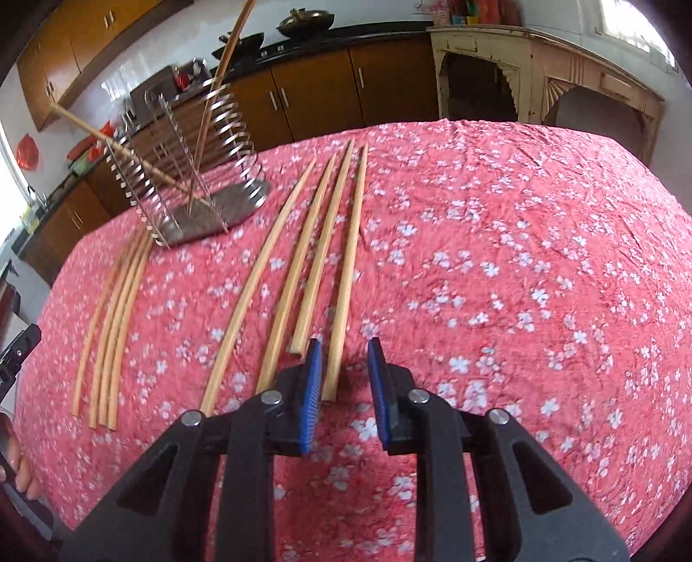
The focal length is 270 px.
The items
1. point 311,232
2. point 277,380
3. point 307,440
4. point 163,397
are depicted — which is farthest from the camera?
point 311,232

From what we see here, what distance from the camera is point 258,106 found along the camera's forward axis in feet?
3.342

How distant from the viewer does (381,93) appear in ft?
3.351

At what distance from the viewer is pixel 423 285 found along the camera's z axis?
14.4 centimetres

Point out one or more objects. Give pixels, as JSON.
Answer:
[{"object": "cream wooden cupboard", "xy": [541, 74]}, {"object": "wire utensil holder", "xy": [190, 173]}]

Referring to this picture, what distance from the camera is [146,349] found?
0.153 meters

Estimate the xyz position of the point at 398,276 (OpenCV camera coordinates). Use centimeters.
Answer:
(3.1, -0.3, 15.1)

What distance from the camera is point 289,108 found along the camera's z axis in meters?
1.053

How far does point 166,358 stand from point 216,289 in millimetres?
63

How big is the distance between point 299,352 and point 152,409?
112 millimetres

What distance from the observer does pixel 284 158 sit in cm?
28.5

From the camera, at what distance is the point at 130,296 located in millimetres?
186

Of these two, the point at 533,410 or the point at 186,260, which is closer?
the point at 533,410

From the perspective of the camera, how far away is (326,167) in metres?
0.248

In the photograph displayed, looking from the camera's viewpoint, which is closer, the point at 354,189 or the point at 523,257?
the point at 523,257

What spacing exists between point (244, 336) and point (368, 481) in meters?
0.104

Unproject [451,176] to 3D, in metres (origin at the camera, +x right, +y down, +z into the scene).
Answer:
(0.093, -0.093, 0.206)

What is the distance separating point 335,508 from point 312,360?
0.225 ft
